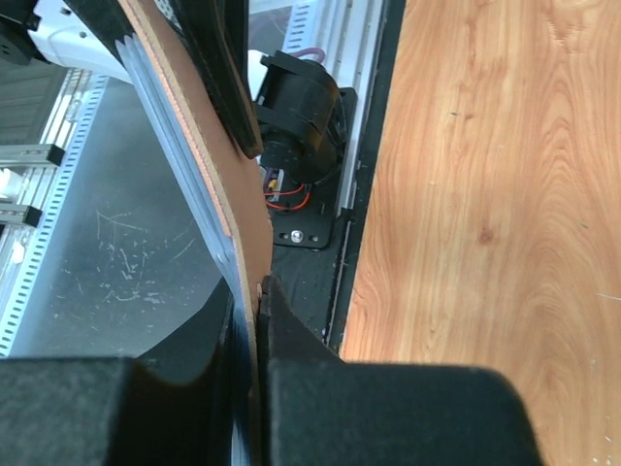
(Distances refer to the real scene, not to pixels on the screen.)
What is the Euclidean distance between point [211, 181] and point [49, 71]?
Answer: 2.846 meters.
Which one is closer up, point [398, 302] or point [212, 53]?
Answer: Point [212, 53].
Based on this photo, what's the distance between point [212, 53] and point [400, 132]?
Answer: 0.375 meters.
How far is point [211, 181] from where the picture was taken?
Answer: 0.101 meters.
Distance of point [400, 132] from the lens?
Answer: 0.466 meters.
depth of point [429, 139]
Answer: 0.452 meters.
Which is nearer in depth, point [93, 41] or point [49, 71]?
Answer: Point [93, 41].
